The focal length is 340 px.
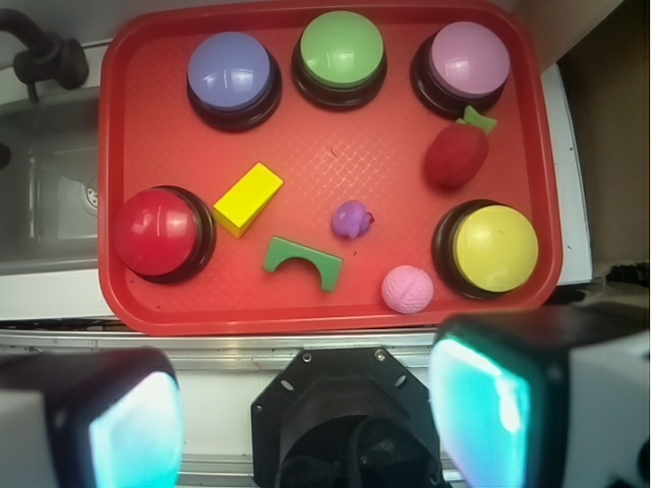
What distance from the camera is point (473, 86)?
0.919 feet

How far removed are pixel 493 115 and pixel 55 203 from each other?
0.42 m

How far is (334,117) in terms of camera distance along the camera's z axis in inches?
12.01

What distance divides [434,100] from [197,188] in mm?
229

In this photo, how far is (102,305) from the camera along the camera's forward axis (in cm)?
29.5

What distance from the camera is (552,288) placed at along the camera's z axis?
11.21 inches

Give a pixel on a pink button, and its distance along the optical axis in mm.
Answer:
(468, 59), 279 mm

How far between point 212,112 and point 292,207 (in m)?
0.11

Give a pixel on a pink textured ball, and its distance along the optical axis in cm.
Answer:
(407,288), 26.9 cm

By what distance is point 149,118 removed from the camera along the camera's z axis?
30.4 cm

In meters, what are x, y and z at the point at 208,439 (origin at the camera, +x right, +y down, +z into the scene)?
(-0.089, 0.167, 0.286)

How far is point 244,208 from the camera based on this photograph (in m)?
0.28

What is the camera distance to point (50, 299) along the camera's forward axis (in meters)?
0.29

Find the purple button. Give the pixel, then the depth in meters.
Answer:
(232, 72), 0.273 meters

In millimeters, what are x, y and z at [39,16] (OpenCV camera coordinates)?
(-253, -218, 274)

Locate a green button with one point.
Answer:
[342, 49]

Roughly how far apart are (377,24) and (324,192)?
174 millimetres

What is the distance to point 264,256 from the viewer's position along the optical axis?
0.30 m

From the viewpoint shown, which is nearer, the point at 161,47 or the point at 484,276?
the point at 484,276

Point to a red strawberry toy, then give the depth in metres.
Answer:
(455, 156), 0.263 metres

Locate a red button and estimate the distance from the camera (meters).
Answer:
(157,232), 0.267 meters
